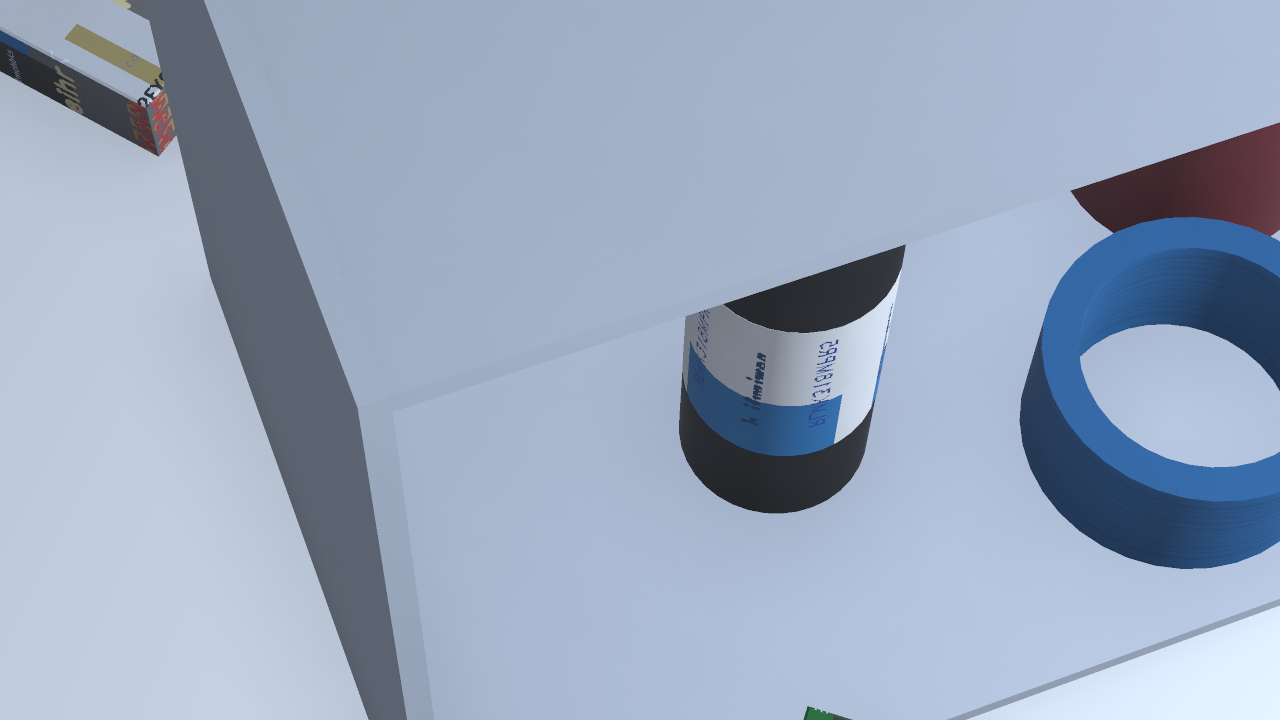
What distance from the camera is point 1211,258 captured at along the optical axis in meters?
0.846

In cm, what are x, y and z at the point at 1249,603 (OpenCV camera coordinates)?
(18.8, 7.5, 83.7)

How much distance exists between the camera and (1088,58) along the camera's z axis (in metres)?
0.557

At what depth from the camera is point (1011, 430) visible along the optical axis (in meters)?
0.864

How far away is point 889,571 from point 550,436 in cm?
11.5

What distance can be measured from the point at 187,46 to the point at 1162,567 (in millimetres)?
359

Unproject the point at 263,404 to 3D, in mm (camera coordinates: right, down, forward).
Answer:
(-115, 14, 828)

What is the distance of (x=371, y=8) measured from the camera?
1.838 ft

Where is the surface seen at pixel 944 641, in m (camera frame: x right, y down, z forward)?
(0.093, 0.086, 0.829)

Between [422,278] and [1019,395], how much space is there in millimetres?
379

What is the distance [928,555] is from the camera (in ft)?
2.764

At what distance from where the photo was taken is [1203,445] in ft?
2.830

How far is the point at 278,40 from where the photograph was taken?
55.6 cm

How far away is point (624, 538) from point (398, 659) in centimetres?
22.6

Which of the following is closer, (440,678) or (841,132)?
(841,132)

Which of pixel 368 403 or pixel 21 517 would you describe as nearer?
pixel 368 403

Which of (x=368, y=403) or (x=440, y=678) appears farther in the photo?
(x=440, y=678)

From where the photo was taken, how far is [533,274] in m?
0.530

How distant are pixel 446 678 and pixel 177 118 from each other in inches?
7.30

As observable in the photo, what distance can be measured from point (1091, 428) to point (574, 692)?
0.571 ft

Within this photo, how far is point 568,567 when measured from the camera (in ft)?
2.751
